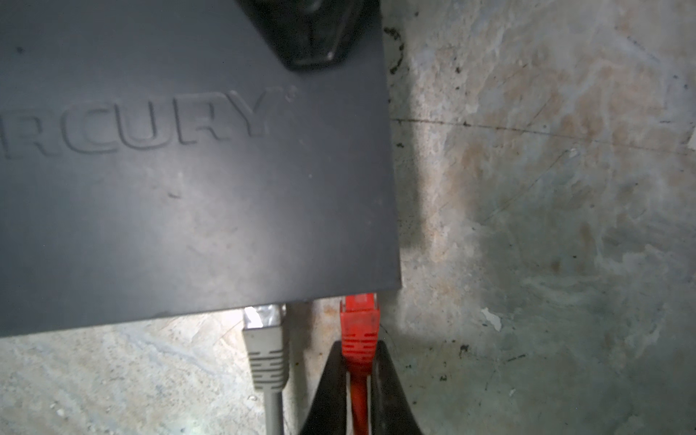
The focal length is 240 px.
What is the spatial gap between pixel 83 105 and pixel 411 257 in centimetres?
11.1

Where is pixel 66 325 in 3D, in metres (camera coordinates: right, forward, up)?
(-0.085, 0.071, -0.030)

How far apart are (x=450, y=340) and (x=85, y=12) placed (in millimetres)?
154

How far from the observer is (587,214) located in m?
0.10

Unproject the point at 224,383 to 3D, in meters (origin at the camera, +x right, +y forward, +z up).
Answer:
(-0.052, 0.096, -0.062)

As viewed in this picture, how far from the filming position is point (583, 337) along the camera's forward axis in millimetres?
104

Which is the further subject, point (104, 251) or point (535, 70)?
point (535, 70)

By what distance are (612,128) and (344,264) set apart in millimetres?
118

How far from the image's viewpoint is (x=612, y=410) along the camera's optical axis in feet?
0.35

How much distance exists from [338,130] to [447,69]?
0.05 meters

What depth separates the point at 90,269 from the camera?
0.07 m

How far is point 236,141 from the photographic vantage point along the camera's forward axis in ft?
0.24

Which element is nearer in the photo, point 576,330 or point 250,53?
point 250,53

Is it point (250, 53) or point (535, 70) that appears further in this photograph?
point (535, 70)

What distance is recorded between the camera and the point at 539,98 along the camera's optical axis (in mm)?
95

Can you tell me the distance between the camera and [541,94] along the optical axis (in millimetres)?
95

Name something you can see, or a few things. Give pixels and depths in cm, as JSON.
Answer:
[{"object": "red plug", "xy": [360, 327], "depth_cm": 8.3}, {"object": "grey plug", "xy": [265, 350], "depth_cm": 7.9}]

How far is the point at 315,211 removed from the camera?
7.5cm
